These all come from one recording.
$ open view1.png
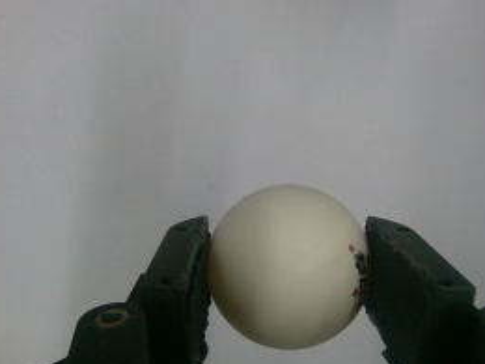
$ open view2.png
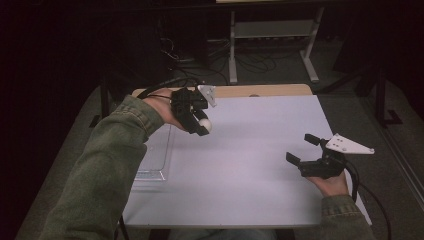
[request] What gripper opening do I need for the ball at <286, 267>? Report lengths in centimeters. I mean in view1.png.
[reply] about 3.3 centimetres
